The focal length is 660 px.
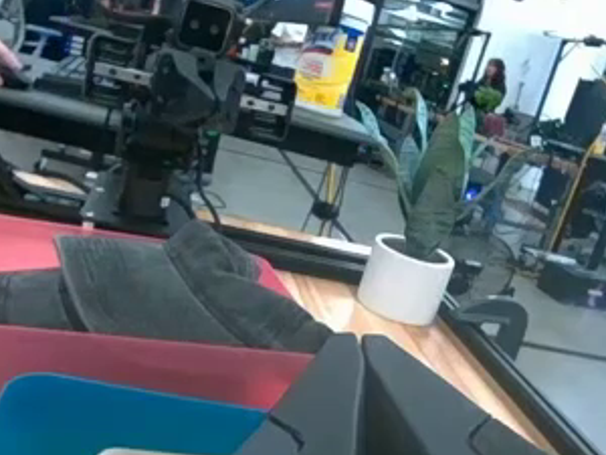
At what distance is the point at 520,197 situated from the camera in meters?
4.35

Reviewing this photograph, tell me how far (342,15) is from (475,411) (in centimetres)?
105.4

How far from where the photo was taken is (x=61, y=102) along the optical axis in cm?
106.3

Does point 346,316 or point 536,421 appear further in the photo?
point 346,316

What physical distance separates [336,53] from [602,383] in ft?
8.12

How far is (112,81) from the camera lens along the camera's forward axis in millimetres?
567

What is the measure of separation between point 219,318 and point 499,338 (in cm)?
46.7

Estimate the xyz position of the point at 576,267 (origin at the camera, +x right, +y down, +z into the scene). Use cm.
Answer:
(155.8, 23.1, 370.8)

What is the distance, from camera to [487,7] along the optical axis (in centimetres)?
476.5

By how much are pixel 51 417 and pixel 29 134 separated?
824 millimetres

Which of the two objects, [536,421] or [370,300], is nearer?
[536,421]

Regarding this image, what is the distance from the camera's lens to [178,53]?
1.815 ft

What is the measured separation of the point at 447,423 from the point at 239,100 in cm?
51.4

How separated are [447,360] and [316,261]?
0.23m

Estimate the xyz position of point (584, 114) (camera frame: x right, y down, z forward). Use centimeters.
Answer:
(186.6, -74.6, 434.4)

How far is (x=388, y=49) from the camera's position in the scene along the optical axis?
15.924 ft

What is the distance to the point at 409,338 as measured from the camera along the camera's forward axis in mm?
691

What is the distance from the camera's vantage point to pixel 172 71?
53.9cm

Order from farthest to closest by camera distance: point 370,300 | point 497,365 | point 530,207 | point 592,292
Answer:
point 530,207 > point 592,292 > point 370,300 > point 497,365

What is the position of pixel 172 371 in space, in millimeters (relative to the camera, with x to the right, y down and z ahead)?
(-71, 78, 354)

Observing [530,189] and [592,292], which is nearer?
[592,292]

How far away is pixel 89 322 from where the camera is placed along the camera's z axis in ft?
1.21

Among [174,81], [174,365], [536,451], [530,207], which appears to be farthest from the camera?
[530,207]
